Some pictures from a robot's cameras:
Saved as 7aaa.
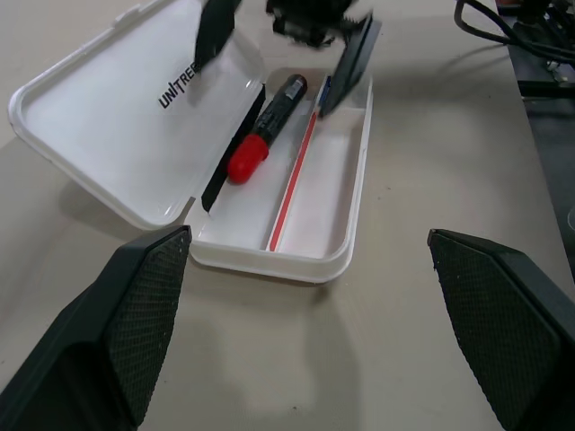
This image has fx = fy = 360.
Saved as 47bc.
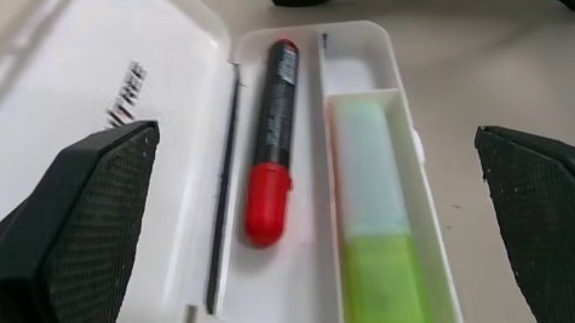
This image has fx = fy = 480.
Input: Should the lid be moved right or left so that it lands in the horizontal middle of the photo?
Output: Right.
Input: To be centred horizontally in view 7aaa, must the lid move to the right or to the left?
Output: Right.
